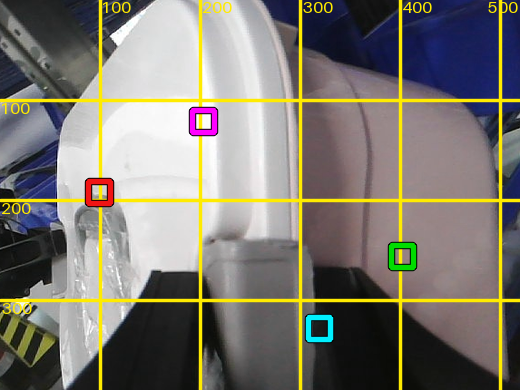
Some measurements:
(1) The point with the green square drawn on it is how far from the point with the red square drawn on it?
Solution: 130mm
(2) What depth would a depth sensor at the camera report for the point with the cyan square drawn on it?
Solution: 93mm
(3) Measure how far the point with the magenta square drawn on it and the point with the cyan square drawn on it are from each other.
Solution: 59mm
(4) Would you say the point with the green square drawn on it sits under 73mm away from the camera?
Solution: no
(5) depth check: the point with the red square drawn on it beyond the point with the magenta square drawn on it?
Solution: yes
